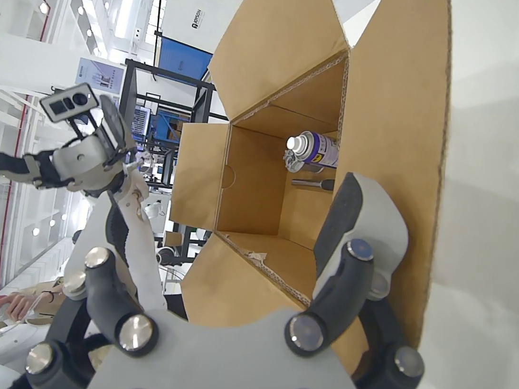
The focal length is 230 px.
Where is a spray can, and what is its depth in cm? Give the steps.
Position in the image: (312, 147)
Edge pixels: (309, 163), (315, 133)
Size in pixels = sqrt((315 - 309)**2 + (163 - 133)**2) = 31 px
Physical size ~ 4.6 cm
Distance from the camera = focal length * physical size / size in pixels = 230 * 4.6 / 31 = 34.1 cm
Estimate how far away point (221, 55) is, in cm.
39.4
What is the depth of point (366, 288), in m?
0.067
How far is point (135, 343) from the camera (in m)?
0.053
